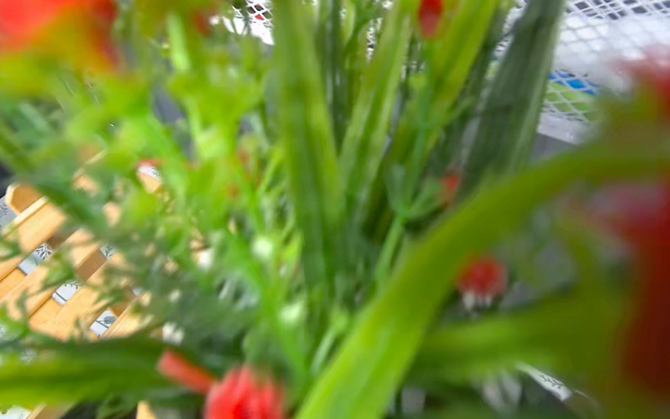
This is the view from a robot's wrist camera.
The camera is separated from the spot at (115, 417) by 84 mm.
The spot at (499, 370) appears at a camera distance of 71 mm.
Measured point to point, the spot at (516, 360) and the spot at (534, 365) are 3 mm apart.
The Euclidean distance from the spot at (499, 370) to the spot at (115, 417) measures 81 mm.
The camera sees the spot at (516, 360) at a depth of 68 mm.
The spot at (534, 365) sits 66 mm from the camera.
